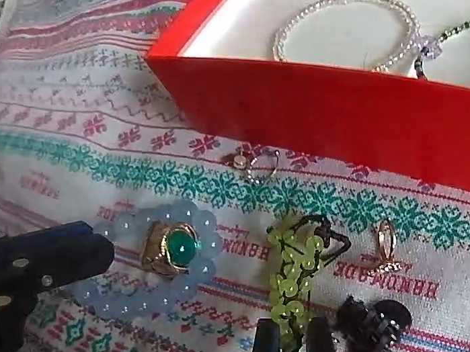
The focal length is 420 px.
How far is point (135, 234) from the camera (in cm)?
19.8
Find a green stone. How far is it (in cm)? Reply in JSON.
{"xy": [171, 249], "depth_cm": 17.3}
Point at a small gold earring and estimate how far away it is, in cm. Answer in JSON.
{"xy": [386, 246], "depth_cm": 15.6}
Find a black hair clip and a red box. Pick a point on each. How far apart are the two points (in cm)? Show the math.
Black hair clip: at (374, 323), depth ≈ 13.5 cm
Red box: at (380, 129), depth ≈ 14.6 cm
Offset in the image plane ≈ 6.8 cm
Depth offset = 14.6 - 13.5 = 1.1 cm
Total distance = √(offset in the image plane² + depth offset²) = √(6.8² + 1.1²) = 6.9 cm
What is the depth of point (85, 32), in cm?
29.0
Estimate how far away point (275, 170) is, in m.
0.19
